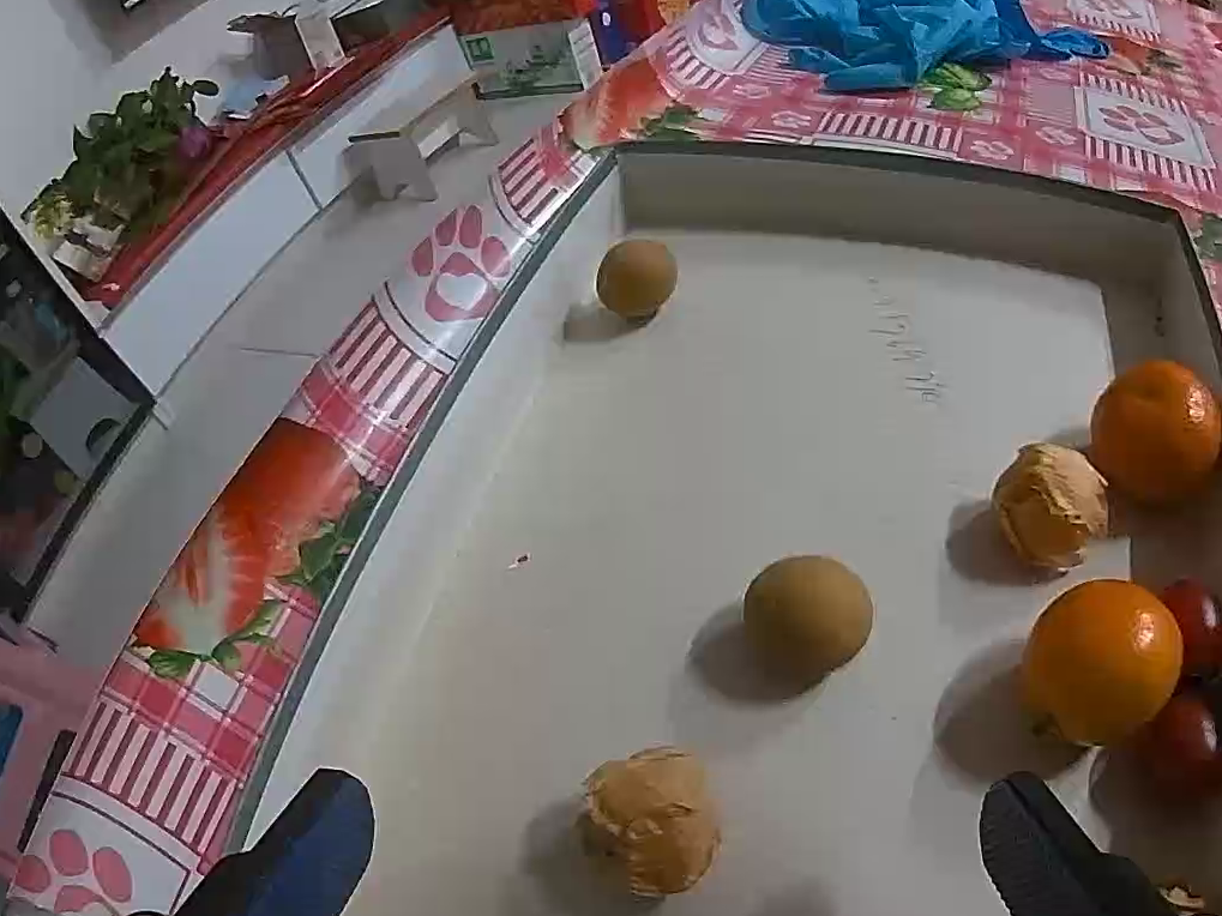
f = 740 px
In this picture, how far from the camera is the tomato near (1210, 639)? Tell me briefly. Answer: Looks like 13.3 cm.
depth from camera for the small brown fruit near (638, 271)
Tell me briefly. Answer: About 22.1 cm from the camera.
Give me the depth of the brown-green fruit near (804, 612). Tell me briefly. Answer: The brown-green fruit near (804, 612) sits about 15.2 cm away.
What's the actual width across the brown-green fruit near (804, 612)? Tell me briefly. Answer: Around 2.7 cm, I'd say.
